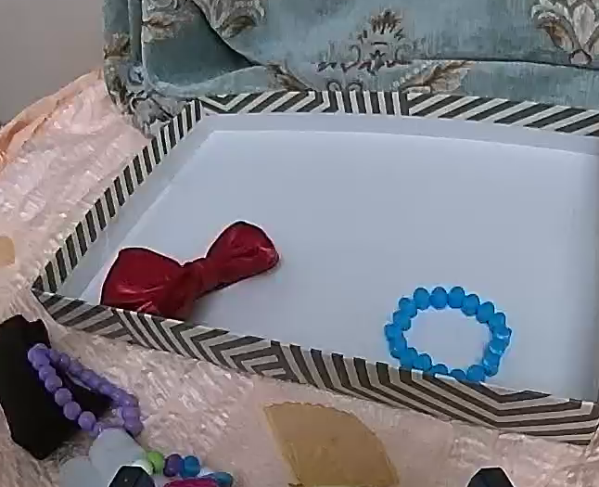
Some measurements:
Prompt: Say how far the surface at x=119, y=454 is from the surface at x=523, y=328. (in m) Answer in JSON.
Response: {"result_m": 0.205}

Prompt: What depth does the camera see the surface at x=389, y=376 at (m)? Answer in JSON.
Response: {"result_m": 0.237}

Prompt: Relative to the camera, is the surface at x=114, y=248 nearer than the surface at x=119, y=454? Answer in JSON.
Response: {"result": false}

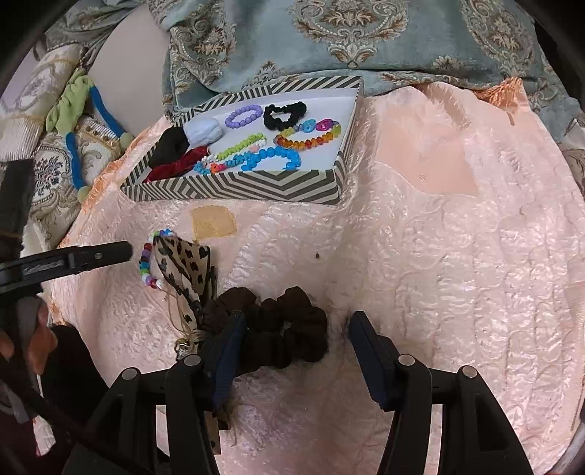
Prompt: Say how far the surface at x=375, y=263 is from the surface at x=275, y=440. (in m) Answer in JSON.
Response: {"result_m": 0.120}

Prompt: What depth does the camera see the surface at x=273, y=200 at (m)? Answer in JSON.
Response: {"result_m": 0.191}

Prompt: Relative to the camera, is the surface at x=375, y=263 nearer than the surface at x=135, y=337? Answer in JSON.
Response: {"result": true}

